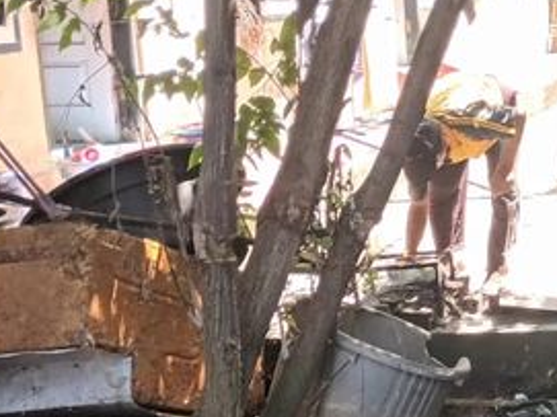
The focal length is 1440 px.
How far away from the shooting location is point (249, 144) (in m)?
4.79

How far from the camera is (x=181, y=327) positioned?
16.8ft

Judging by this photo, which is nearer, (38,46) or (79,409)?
(79,409)

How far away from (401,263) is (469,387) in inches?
27.3

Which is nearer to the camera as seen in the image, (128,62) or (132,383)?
(132,383)

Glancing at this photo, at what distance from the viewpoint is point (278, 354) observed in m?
5.65

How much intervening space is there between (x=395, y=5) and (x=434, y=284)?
268 inches

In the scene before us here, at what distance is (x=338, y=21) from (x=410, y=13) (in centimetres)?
946

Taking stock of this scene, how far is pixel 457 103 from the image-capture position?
7.74m

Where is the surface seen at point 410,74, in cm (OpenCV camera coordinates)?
(41, -42, 457)

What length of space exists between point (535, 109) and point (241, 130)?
34.5ft

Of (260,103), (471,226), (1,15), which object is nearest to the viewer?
(260,103)

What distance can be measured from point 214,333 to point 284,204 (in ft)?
1.51

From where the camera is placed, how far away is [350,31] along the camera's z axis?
14.6 feet

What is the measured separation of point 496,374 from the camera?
667 cm

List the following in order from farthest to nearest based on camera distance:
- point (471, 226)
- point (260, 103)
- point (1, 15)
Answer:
point (471, 226), point (1, 15), point (260, 103)

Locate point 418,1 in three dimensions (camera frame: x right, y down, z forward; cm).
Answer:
(133, -198, 1397)

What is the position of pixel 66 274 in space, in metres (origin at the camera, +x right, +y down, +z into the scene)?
(-0.65, 0.21, 4.77)

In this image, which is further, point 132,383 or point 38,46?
point 38,46

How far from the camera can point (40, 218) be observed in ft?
17.5

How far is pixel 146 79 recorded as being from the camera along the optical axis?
4.71m

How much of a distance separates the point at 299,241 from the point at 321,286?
0.26 metres

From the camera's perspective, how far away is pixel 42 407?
16.6ft
